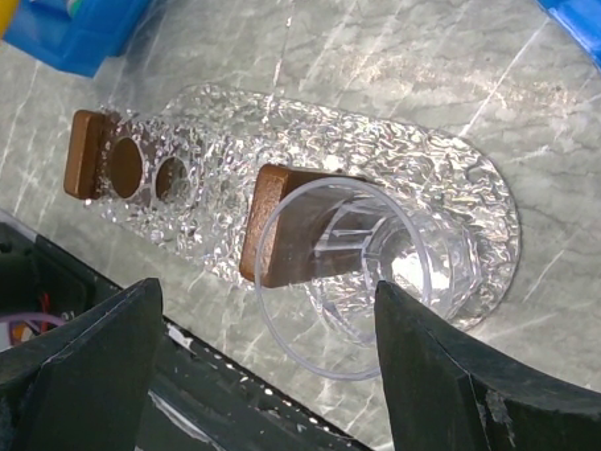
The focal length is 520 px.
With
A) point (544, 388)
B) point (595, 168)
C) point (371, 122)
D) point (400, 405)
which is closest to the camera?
point (544, 388)

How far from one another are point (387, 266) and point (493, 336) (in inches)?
2.59

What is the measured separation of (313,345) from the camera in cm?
33.5

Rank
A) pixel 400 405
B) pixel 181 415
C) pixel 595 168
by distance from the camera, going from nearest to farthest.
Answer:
1. pixel 400 405
2. pixel 595 168
3. pixel 181 415

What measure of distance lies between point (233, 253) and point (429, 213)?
0.496ft

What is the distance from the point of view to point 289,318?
0.342m

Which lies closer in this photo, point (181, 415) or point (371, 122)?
point (371, 122)

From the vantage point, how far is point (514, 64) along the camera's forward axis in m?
0.262

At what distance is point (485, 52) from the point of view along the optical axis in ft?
0.884

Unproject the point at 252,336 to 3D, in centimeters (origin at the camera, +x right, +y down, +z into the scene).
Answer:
(-3.4, 7.8, 36.5)

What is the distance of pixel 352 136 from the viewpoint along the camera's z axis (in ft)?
1.034

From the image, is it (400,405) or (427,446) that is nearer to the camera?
(427,446)

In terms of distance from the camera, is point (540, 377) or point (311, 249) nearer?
point (540, 377)

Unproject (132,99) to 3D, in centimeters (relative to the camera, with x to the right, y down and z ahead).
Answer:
(-14.4, -10.7, 44.0)

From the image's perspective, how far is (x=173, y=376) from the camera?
0.413 m

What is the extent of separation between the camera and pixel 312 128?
13.07 inches

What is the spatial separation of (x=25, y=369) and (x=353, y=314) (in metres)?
0.241

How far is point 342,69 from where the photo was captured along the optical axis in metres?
0.319

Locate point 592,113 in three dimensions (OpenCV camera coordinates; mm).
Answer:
(135, -52, 242)

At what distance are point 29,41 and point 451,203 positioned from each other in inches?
13.16

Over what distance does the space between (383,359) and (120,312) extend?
6.6 cm

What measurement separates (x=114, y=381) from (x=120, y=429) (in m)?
0.012

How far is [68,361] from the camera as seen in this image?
0.085 meters
